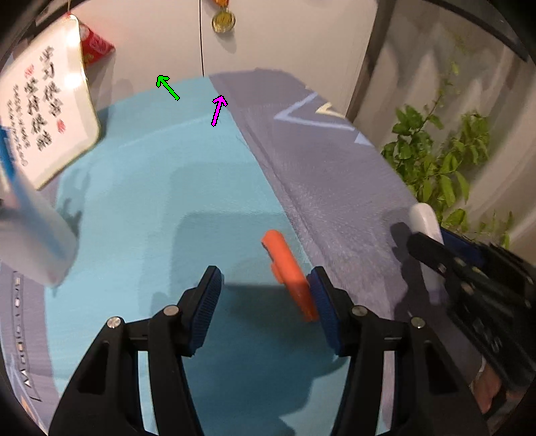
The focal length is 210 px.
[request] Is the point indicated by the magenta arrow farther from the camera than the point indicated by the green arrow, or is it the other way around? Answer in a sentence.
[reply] The more distant is the point indicated by the green arrow.
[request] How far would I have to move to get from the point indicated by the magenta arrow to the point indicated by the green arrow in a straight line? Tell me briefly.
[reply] About 13.1 inches, straight-line.
